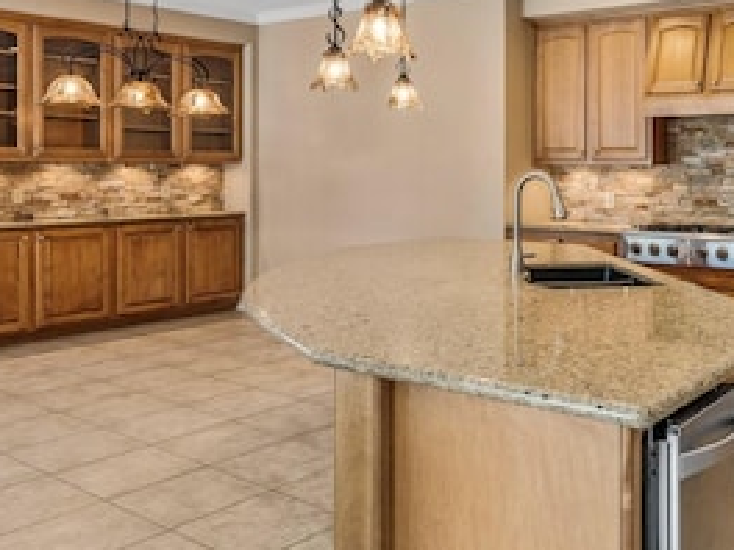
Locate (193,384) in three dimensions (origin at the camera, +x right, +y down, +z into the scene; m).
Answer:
(-0.98, 0.63, 5.37)

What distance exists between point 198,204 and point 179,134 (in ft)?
2.65

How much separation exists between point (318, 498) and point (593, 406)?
2.29 m

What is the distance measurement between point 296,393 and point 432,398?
3.33 meters

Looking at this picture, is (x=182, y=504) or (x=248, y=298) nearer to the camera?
(x=248, y=298)

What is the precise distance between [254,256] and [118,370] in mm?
2279

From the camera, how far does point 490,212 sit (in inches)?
229

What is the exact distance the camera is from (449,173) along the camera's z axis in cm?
610

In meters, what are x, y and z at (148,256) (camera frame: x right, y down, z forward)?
(-1.68, -0.18, 7.20)

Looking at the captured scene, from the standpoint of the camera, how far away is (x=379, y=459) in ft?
6.08

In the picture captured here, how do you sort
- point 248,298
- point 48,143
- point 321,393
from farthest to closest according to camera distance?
1. point 48,143
2. point 321,393
3. point 248,298

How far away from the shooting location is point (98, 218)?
7.31m

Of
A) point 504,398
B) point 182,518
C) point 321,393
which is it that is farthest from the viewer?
point 321,393

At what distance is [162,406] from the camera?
492 cm

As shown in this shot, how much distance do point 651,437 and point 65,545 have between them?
2.42m

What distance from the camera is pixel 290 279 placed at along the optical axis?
3.00 metres

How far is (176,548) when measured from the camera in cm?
318

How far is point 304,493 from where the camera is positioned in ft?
11.8

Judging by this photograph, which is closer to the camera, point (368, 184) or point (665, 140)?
point (665, 140)

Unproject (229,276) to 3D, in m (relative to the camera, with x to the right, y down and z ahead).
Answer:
(-1.14, -0.02, 7.78)

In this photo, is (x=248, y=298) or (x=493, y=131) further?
(x=493, y=131)

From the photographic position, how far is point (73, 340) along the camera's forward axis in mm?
6803

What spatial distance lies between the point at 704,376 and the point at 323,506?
2.18 m
